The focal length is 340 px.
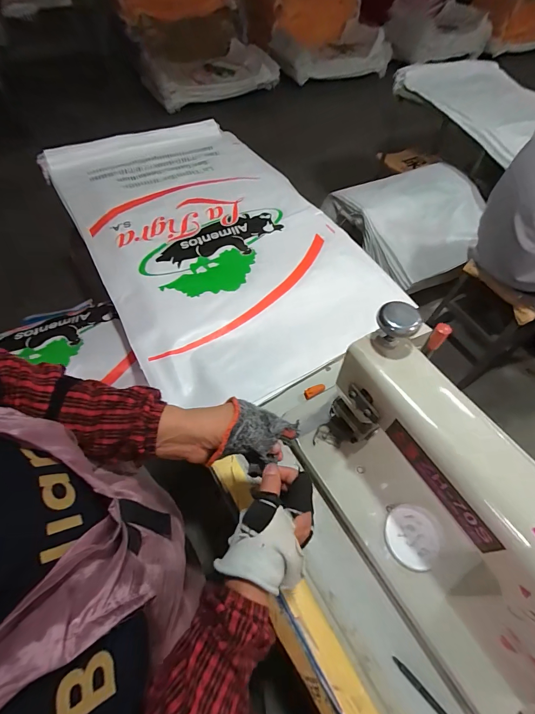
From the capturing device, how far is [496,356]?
161.5cm

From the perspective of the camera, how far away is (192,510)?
1.099 meters

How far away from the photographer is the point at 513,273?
1160 mm

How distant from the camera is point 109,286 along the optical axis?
2.850 feet

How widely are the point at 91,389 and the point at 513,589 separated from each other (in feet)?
1.638

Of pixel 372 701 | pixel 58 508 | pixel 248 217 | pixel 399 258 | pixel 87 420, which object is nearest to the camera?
pixel 58 508

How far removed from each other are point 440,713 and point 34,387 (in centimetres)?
66.4

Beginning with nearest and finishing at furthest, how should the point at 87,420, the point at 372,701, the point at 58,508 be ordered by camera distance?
1. the point at 58,508
2. the point at 87,420
3. the point at 372,701

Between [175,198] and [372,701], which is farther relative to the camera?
[175,198]

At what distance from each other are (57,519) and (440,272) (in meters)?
1.585

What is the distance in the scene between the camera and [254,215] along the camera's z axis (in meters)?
1.025

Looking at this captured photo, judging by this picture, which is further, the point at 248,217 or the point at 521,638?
the point at 248,217

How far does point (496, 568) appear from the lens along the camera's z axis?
372 mm

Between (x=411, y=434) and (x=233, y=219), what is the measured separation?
0.821 m

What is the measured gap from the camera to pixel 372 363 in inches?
17.55

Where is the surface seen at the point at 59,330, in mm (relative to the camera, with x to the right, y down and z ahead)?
(-607, -77, 998)

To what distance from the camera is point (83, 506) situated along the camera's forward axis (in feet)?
0.895

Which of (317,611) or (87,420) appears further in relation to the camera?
(317,611)

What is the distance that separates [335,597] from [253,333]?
520 mm

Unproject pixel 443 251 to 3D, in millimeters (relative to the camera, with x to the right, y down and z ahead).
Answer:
(748, -447, 1452)

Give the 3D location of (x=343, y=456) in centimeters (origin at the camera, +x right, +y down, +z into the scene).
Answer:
(13.6, 17.9, 61.2)

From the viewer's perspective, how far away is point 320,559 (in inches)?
22.33

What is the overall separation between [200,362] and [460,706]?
684 millimetres
